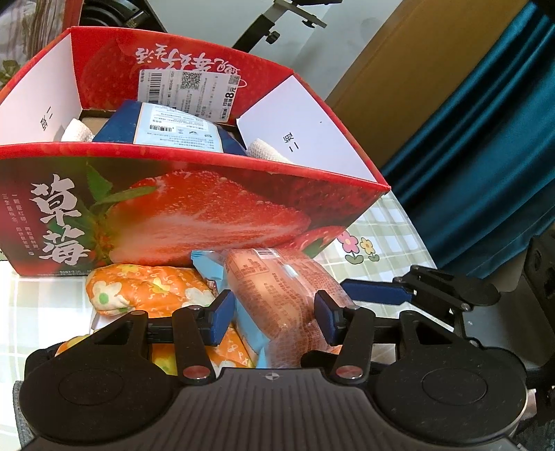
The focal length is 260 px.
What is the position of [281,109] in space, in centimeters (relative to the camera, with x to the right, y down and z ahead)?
(1.2, -16.1, 30.7)

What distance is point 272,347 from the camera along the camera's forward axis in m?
0.14

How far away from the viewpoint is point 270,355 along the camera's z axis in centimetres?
13.5

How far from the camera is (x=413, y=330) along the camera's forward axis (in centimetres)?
7.6

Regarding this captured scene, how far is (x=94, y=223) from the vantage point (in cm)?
12.4

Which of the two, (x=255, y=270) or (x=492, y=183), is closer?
(x=255, y=270)

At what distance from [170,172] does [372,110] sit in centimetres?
71.5

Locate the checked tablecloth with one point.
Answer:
(52,301)

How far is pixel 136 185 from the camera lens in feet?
0.38

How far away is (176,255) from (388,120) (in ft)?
2.44

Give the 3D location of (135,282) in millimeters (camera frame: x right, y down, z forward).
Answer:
(-92, 32, 155)

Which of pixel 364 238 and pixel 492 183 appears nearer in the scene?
pixel 364 238

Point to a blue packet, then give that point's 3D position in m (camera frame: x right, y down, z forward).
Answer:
[166,134], at (-0.106, -0.100, 0.230)

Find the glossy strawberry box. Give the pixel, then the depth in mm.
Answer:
(194, 207), 147 mm

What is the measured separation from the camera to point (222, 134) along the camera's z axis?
10.71 inches

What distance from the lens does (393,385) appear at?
0.05 m

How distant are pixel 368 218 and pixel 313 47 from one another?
2.961 feet

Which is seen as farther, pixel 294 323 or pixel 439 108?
pixel 439 108

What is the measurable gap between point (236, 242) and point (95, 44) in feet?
0.90

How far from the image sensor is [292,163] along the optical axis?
0.28 meters
